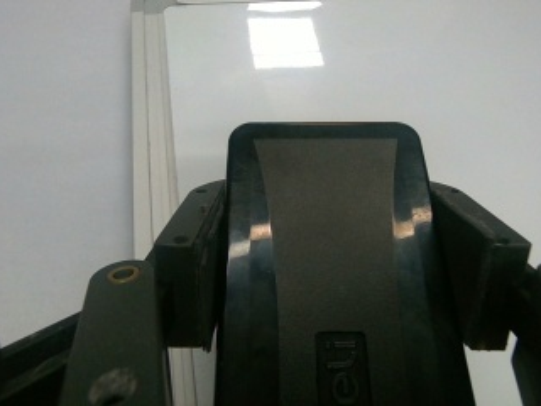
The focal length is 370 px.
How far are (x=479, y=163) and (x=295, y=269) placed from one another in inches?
5.50

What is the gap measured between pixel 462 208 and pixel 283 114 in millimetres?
118

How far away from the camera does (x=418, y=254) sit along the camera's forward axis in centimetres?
8.0

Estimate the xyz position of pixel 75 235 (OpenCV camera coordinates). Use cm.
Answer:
(-7.8, 1.3, 15.0)

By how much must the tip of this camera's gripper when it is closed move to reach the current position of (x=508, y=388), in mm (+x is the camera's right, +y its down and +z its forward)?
(68, 62, 12)

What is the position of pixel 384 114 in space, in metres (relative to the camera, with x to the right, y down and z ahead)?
(0.059, -0.045, 0.186)

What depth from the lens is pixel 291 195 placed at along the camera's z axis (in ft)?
0.285

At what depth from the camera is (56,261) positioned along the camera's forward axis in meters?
0.145

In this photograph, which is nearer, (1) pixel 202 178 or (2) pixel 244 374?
(2) pixel 244 374

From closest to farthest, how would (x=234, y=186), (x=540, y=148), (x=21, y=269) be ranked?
1. (x=234, y=186)
2. (x=21, y=269)
3. (x=540, y=148)

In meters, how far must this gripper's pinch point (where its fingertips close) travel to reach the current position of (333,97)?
0.098

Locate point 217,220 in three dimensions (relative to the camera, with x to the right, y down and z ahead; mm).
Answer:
(-12, 4, 85)

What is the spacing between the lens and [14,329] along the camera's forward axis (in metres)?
0.132

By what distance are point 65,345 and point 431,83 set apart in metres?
0.206

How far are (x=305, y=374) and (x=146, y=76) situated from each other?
16.1 centimetres

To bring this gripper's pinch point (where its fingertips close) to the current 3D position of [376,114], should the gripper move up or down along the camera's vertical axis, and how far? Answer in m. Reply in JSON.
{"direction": "up", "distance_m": 0.047}

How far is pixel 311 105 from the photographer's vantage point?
185mm

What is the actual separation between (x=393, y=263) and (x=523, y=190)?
12.9cm

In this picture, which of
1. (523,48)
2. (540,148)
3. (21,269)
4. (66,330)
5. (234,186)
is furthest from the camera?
(523,48)

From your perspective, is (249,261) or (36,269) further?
(36,269)

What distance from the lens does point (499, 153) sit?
178 mm

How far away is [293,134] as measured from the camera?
0.313ft

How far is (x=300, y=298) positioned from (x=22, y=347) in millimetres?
49

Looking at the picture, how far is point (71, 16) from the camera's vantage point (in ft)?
0.714

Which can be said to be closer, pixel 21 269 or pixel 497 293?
pixel 497 293

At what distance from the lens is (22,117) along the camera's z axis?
179 millimetres

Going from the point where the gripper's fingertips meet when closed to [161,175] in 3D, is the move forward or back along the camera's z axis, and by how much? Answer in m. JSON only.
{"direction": "forward", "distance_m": 0.040}
